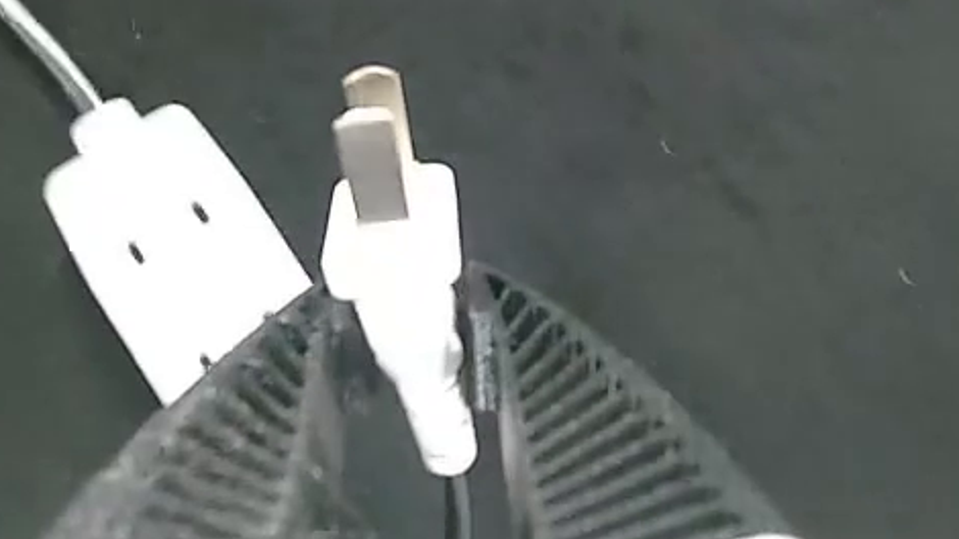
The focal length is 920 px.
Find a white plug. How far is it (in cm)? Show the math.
Pixel: (390, 233)
Endpoints: (326, 277), (462, 267)
Size in the image = sqrt((462 - 326)^2 + (277 - 267)^2) = 136 px
Actual size: about 1.8 cm
Distance = focal length * actual size / size in the image = 920 * 1.8 / 136 = 12.2 cm
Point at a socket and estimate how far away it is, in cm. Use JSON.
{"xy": [178, 237], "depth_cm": 16.0}
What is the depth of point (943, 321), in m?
0.202
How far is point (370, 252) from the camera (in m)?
0.121
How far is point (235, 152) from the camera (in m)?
0.177
